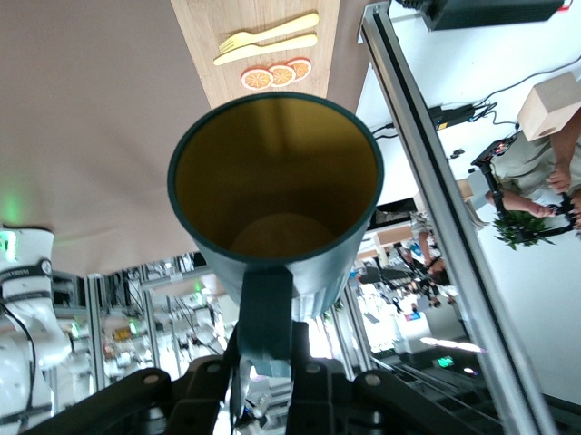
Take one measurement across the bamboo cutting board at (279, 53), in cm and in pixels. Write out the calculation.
True size ≈ 24.3 cm
Edge pixels: (191, 53), (331, 53)
Apparent size = 331 − 191 = 140 px
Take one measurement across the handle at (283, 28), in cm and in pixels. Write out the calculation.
True size ≈ 10.0 cm
Edge pixels: (256, 38), (318, 17)
Apparent size = √((318 − 256)² + (38 − 17)²) = 65 px
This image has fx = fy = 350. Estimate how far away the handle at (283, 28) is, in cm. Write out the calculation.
Depth = focal length × true size / apparent size = 350 × 10.0 / 65 = 53.8 cm
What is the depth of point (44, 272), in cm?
101.4
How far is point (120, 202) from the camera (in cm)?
101.1
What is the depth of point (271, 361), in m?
0.116
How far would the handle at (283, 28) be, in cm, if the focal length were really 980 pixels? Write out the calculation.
Depth = focal length × true size / apparent size = 980 × 10.0 / 65 = 150.8 cm
